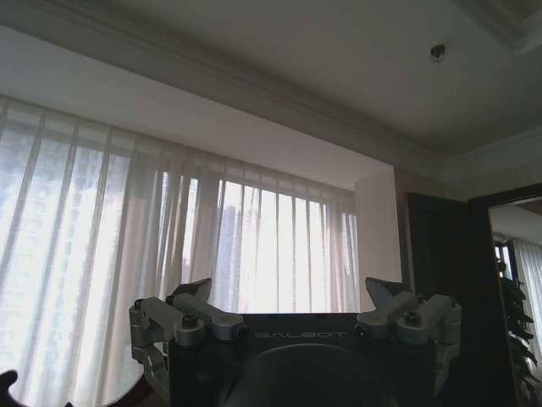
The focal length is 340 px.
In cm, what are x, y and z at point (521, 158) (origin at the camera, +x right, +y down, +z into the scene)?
(179.8, -35.6, 239.1)

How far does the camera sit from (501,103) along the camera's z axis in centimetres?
205.1

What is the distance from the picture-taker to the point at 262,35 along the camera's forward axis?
1.63m

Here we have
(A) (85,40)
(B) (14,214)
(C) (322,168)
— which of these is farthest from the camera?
(C) (322,168)

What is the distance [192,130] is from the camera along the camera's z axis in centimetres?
218.3

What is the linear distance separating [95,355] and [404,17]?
96.47 inches

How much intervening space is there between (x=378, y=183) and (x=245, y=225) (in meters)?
1.13

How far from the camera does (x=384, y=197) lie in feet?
8.41

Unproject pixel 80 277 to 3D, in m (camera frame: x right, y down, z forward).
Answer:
(-1.175, 0.431, 2.037)

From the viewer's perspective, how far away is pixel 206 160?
2702mm

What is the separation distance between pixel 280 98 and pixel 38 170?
5.069ft

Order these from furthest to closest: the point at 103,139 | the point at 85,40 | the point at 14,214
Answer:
the point at 103,139, the point at 14,214, the point at 85,40

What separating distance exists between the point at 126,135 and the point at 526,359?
3743mm

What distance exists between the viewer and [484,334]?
2.31 m

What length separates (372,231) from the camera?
8.593 ft

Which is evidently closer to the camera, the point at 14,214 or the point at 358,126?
the point at 14,214

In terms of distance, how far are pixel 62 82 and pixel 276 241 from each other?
1887 mm

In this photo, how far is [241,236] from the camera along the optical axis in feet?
9.01

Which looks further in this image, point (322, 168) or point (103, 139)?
point (322, 168)

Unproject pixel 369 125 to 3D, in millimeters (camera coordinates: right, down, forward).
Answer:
(697, -583, 2386)

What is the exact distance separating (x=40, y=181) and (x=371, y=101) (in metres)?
2.12

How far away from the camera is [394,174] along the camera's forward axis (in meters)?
2.52
